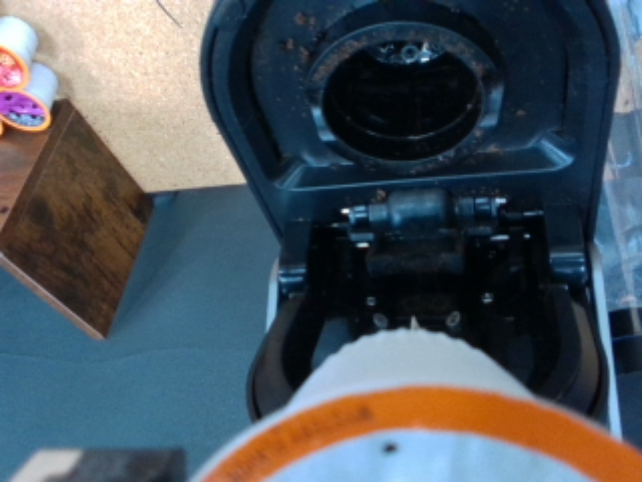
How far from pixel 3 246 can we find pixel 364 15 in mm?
435

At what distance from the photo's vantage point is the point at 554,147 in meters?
0.198

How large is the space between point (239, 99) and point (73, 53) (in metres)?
0.412

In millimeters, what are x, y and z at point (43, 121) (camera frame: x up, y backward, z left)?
(105, -548, 256)

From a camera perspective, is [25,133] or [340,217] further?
[25,133]

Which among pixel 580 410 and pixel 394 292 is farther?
pixel 394 292

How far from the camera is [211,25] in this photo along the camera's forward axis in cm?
16.6

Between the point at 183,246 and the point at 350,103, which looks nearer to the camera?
the point at 350,103

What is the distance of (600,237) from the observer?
286mm

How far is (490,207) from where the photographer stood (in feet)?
0.709

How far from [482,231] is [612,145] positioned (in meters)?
0.142

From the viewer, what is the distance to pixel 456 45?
6.51 inches

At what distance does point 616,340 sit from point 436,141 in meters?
0.119

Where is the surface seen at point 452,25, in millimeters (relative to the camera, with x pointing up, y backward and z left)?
(57, -164, -32)

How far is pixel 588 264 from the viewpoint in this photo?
8.39 inches

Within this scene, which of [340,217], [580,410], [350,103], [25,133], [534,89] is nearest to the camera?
[580,410]

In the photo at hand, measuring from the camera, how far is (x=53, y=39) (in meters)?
0.526

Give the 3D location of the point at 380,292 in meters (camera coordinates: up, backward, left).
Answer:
(-0.019, -0.226, -0.018)

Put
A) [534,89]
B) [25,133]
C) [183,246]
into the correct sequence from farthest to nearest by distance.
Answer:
[183,246]
[25,133]
[534,89]

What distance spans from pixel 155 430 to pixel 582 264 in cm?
41.3

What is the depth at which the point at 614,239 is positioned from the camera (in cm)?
28.3

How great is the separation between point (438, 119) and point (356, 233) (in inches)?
1.98

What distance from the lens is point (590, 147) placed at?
190 millimetres
